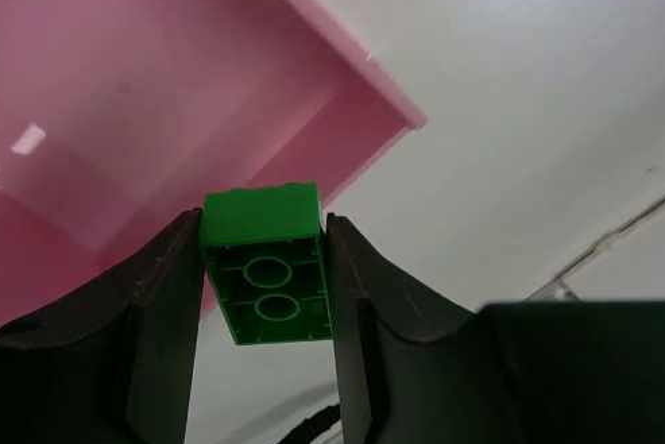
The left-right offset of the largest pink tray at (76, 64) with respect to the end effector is 8.3 cm to the left.
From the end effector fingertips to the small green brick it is 1.5 cm.
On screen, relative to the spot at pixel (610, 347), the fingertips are higher.
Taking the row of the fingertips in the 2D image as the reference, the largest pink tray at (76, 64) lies above it.
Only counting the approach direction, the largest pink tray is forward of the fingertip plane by 9.3 cm.
